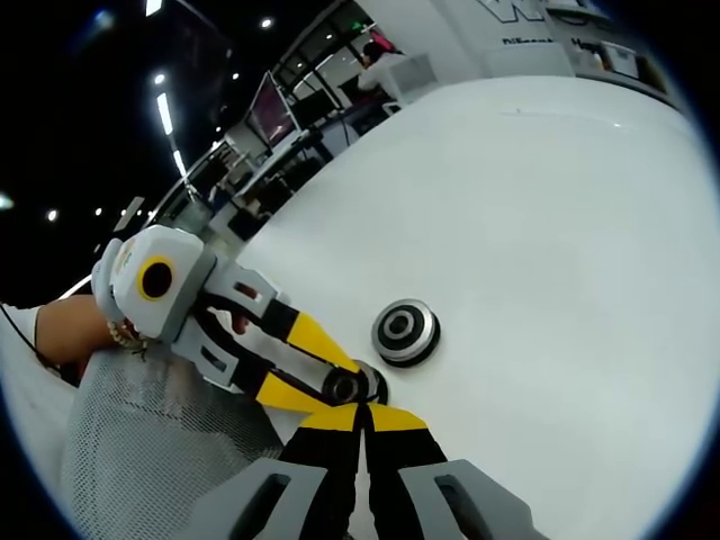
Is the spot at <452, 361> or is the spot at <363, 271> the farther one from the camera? The spot at <363, 271> is deeper.
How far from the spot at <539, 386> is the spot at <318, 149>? About 0.871 meters apart.
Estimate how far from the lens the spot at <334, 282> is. Looks like 0.242 meters.
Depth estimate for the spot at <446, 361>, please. 0.134 meters, roughly.
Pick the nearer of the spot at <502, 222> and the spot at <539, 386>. The nearer one is the spot at <539, 386>.
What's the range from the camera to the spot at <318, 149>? The depth is 0.733 meters.
